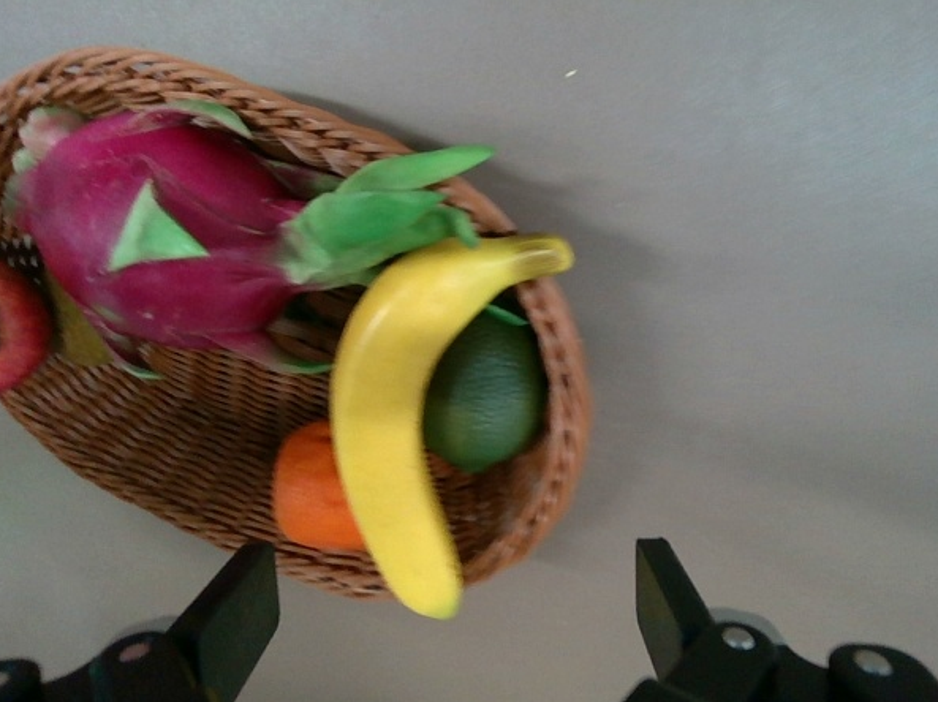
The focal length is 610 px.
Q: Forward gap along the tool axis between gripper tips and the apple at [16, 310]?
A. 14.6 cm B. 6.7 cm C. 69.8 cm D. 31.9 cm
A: A.
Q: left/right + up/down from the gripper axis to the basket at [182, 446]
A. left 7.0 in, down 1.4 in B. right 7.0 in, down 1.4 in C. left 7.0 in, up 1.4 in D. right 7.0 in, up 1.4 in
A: A.
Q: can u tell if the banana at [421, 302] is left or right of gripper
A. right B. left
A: B.
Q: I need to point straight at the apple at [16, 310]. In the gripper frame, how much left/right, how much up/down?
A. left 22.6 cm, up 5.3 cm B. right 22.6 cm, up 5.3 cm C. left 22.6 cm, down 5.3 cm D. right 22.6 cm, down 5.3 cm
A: A.
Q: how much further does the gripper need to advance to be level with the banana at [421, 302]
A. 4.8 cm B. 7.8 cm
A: B.
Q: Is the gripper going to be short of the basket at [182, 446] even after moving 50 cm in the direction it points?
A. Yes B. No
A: B.
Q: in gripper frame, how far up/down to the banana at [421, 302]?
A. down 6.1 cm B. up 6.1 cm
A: B.
